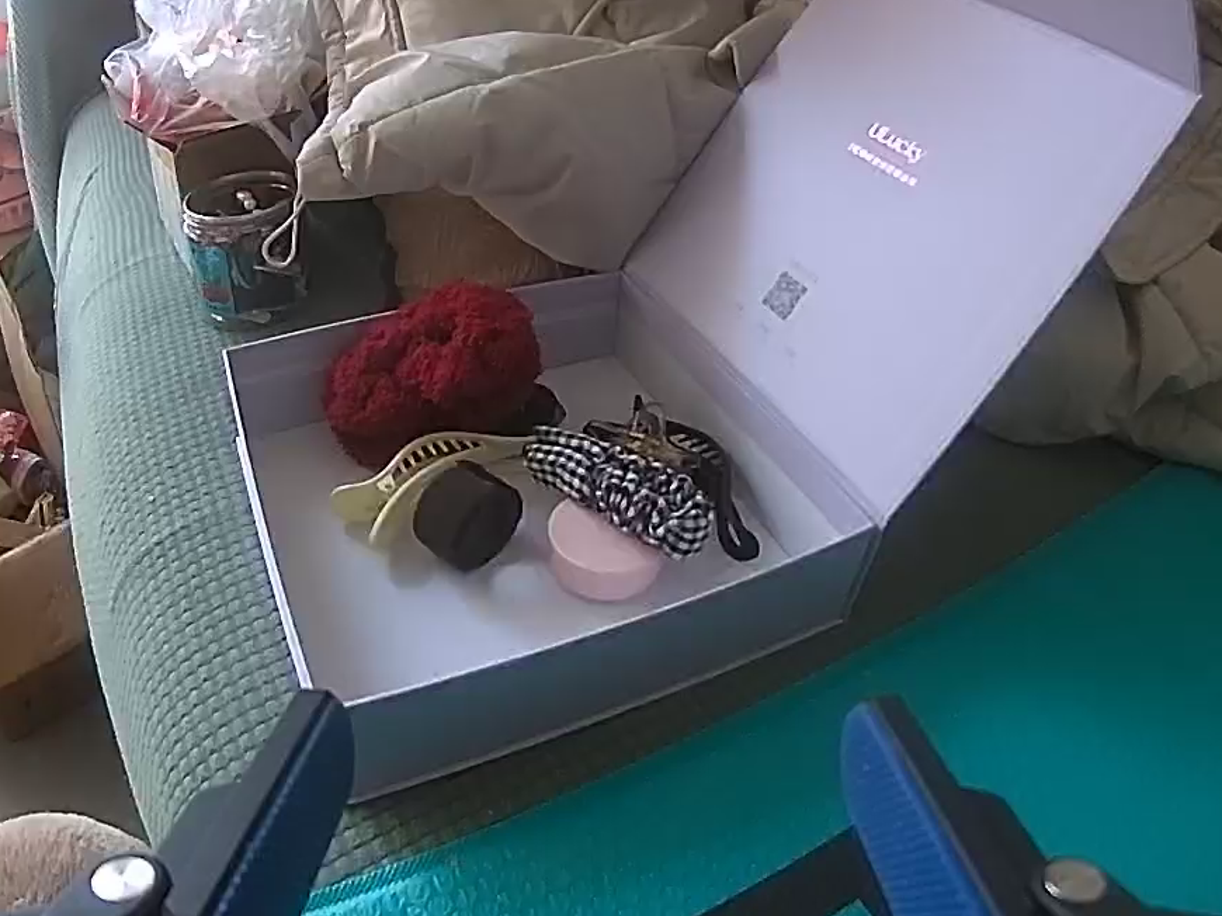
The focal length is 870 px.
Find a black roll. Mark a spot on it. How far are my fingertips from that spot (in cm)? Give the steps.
Where the fingertips would meet: at (603, 709), depth ≈ 12.9 cm
Black roll: at (468, 520), depth ≈ 36.7 cm
Ahead = object depth − fingertip depth = 36.7 − 12.9 = 23.8 cm
Right of the fingertips ≈ -5.6 cm
Down from the fingertips ≈ -1.5 cm
Straight-line distance = √(ahead² + right² + down²) = √(23.8² + (-5.6)² + (-1.5)²) = 24.5 cm
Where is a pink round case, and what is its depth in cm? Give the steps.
Pixel: (603, 555)
Edge pixels: (545, 529), (645, 592)
Size in the image = √((645 − 545)² + (592 − 529)²) = 118 px
Actual size ≈ 5.1 cm
Distance = focal length × actual size / size in the image = 870 × 5.1 / 118 = 37.6 cm
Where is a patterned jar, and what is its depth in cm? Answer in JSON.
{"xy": [236, 245], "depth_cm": 48.6}
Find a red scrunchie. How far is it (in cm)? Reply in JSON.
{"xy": [433, 371], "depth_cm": 39.5}
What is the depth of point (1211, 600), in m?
0.387
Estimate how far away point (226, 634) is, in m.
0.346
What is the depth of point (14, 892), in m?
0.204
